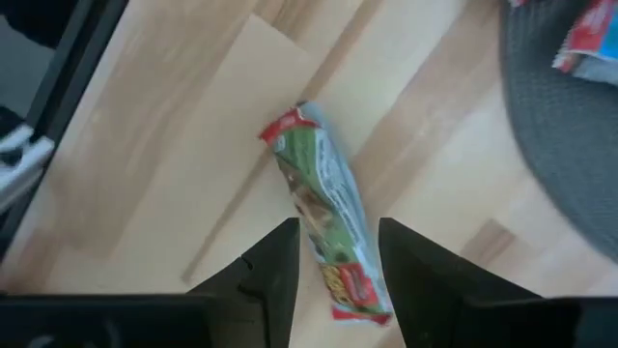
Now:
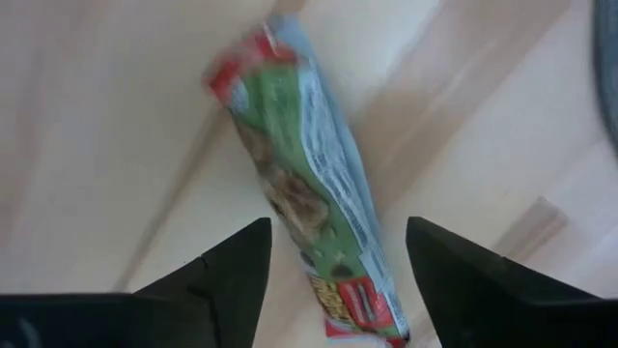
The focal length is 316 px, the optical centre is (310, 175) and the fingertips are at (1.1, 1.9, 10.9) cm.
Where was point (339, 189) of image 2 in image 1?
[340, 202]
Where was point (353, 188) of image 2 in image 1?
[349, 202]
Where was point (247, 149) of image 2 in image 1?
[283, 174]
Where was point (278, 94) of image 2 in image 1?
[303, 143]
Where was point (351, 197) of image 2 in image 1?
[347, 208]
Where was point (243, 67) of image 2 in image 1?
[284, 128]
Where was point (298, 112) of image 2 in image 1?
[314, 154]
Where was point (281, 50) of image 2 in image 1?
[305, 118]
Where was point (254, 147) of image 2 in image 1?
[287, 173]
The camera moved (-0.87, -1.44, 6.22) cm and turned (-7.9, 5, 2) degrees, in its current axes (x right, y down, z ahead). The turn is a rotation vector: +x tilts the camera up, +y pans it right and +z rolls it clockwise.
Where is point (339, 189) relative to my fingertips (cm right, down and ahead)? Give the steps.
Same point in image 1: (340, 202)
Lens distortion: small
With the camera's turn undone = (340, 202) rotated by (7.9, -5, -2) degrees = (312, 158)
Disparity in y = 158 - 189 = -31 px
Pixels from centre = 158 - 175 = -17 px
Depth = (focal length * move down - pixels from centre * move ahead) / disparity = (316 * (-1.44) - (-17) * 6.22) / (-31) = (-455.04 - (-105.74)) / (-31) = -349.3 / (-31) = 11.3 cm
Right of the camera = (x - centre x) * depth / focal length = (339 - 310) * 11.3 / 316 = 1.0 cm
Down from the camera = (y - centre y) * depth / focal length = (189 - 175) * 11.3 / 316 = 0.5 cm
Offset = (right, down, depth) - fingertips = (1.0, 0.5, 11.3) - (1.1, 1.9, 10.9) = (-0.1, -1.4, 0.4) cm
Between the fingers? maybe
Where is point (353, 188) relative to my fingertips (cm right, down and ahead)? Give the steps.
Same point in image 1: (349, 202)
Lens distortion: small
With the camera's turn undone = (349, 202) rotated by (7.9, -5, -2) degrees = (321, 157)
Disparity in x = 321 - 353 = -32 px
Pixels from centre = 321 - 310 = 11 px
Depth = (focal length * move right - pixels from centre * move ahead) / disparity = (316 * (-0.87) - 11 * 6.22) / (-32) = (-274.92 - 68.42) / (-32) = -343.34 / (-32) = 10.7 cm
Right of the camera = (x - centre x) * depth / focal length = (353 - 310) * 10.7 / 316 = 1.5 cm
Down from the camera = (y - centre y) * depth / focal length = (188 - 175) * 10.7 / 316 = 0.4 cm
Offset = (right, down, depth) - fingertips = (1.5, 0.4, 10.7) - (1.1, 1.9, 10.9) = (0.4, -1.5, -0.2) cm
Between the fingers? maybe
